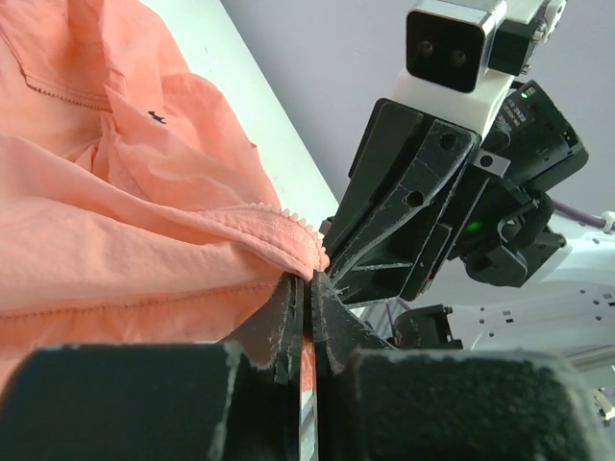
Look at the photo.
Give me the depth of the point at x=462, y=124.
Around 0.196 m.
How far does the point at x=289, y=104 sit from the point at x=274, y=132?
Around 0.142 m.
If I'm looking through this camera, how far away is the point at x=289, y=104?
Around 0.778 m.
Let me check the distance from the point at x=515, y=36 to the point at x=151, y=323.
Around 0.202 m.
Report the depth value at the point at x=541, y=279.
Around 0.324 m.
